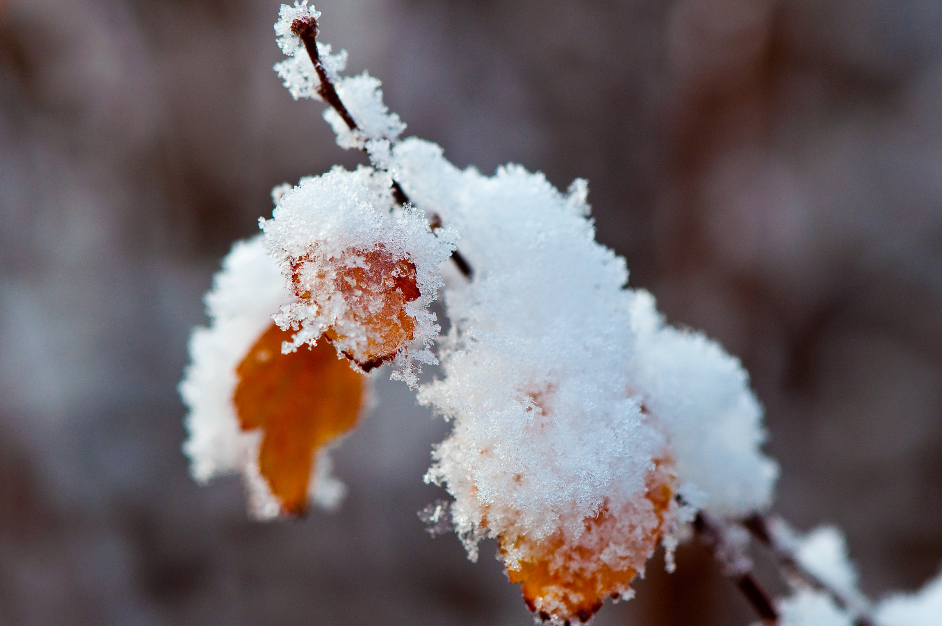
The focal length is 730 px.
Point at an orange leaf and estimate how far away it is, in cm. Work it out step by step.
Location: (294, 408)
Edges: (290, 332), (290, 514)
Apparent size = 514 - 332 = 182 px
Real size ≈ 1.9 cm
Distance = focal length * real size / apparent size = 730 * 1.9 / 182 = 7.6 cm
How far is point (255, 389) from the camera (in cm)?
7.6
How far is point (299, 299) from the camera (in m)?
0.05
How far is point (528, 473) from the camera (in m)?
0.06
